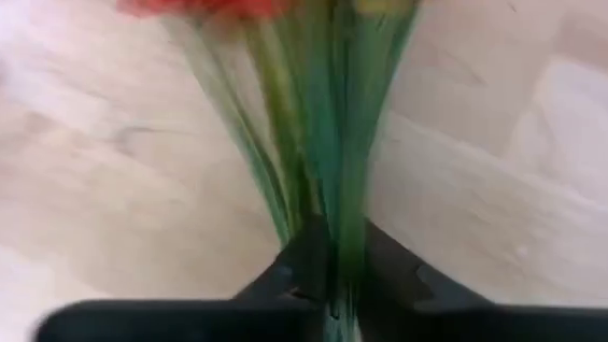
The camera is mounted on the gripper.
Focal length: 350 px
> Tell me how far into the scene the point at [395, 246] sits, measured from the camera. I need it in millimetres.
81 mm
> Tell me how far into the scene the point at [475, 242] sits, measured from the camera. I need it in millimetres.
111 mm
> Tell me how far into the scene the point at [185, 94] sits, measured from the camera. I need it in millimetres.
115 mm
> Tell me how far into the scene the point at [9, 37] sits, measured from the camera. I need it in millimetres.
119 mm
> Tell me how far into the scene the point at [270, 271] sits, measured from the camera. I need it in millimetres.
68 mm
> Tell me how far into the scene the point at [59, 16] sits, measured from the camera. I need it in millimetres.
117 mm
